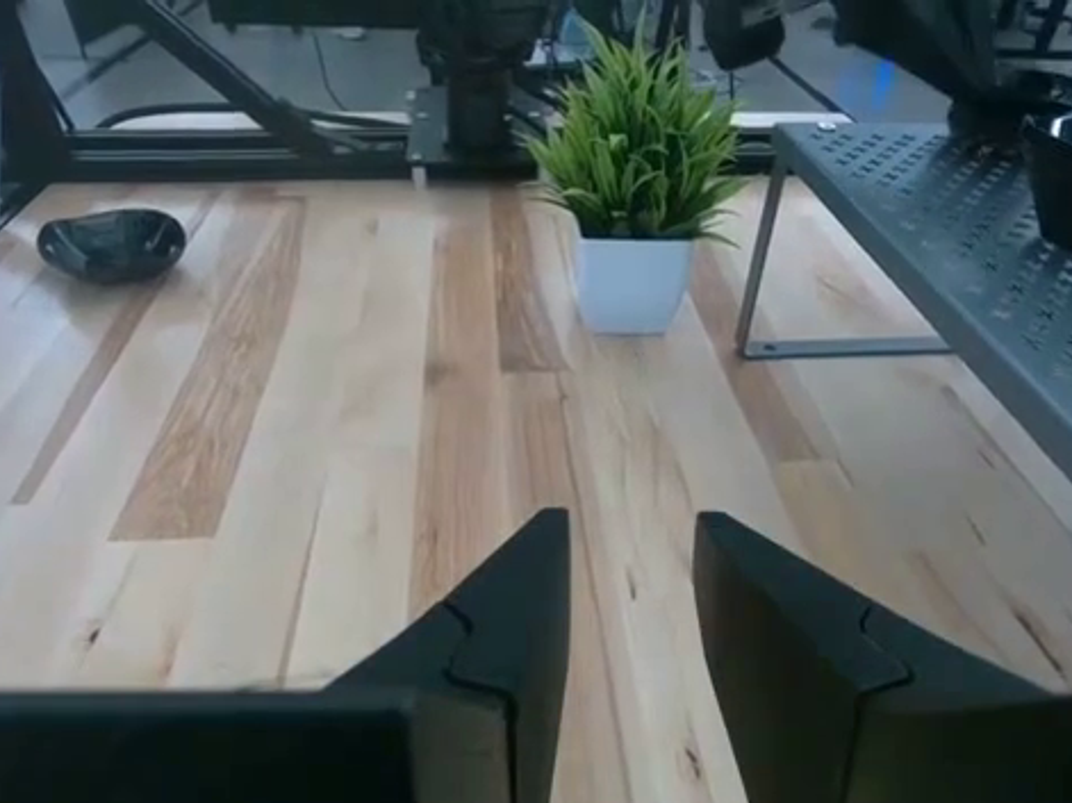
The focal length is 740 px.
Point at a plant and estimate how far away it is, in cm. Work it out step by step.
Pixel: (636, 158)
Edges: (622, 236), (656, 55)
Span in the image = √((656 - 622)² + (236 - 55)²) = 184 px
Physical span ≈ 9.7 cm
Depth = focal length · physical span / span in the image = 740 · 9.7 / 184 = 39.0 cm
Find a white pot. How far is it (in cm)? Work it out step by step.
Pixel: (631, 269)
Edges: (576, 286), (686, 286)
Span in the image = 686 - 576 = 110 px
Physical span ≈ 6.5 cm
Depth = focal length · physical span / span in the image = 740 · 6.5 / 110 = 43.7 cm
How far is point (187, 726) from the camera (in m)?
0.035
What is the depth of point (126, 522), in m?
0.334
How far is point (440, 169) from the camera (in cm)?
64.6
